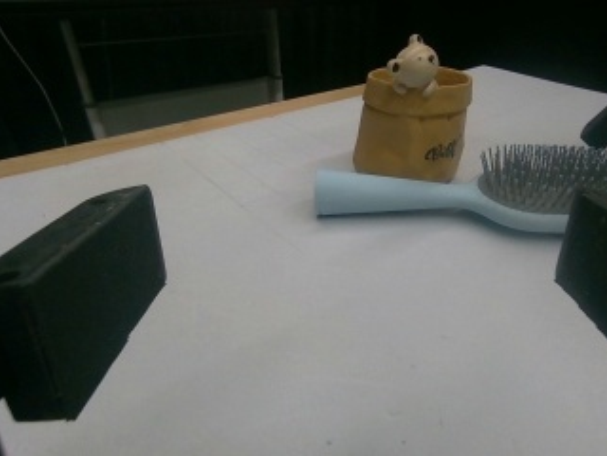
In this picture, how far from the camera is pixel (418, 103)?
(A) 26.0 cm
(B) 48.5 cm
A
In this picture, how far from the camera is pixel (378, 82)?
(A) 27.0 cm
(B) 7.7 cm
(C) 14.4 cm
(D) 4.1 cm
A
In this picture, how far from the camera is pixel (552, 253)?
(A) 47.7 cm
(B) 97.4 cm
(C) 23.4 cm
C
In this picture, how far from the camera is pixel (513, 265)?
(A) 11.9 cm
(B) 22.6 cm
B
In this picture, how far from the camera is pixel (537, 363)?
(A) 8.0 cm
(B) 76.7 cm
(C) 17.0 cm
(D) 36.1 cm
C
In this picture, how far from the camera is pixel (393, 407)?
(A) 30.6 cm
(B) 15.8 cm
B
